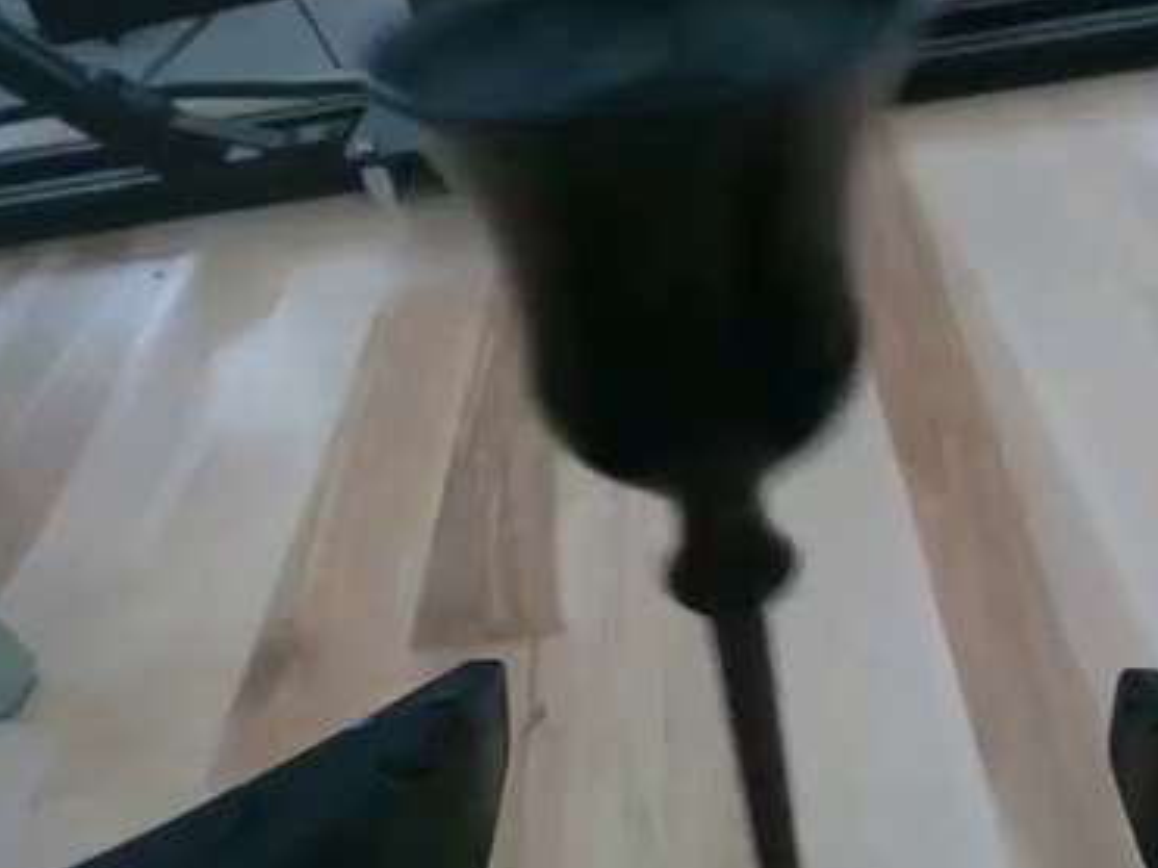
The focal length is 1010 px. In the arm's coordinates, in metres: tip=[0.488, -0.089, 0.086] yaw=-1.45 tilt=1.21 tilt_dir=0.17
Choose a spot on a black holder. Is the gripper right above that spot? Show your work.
Black holder: at (638, 104)
Going straight down, the gripper lands at: (818, 707)
Gap right in the image ≈ -0.007 m
Gap up in the image ≈ -0.013 m, after correcting for the viewing angle (in raw pixels, the point is above the landing spot)
Image right, in the arm's axes = (cos(yaw), sin(yaw)) = (cos(-1.45), sin(-1.45)) = (0.121, -0.993)
Image up, in the arm's axes = (-sin(yaw), cos(yaw)) = (0.993, 0.121)
Move = gap right × image right + gap up × image up = -0.007 × (0.121, -0.993) + (-0.013) × (0.993, 0.121) = (-0.014, 0.005) m
New position = tip + move = (0.488, -0.089) + (-0.014, 0.005) = (0.474, -0.084) m
Length of the move = √((-0.014)² + 0.005²) = 0.015 m
Lined up (within 0.02 m)? 0.015 < 0.02, so yes
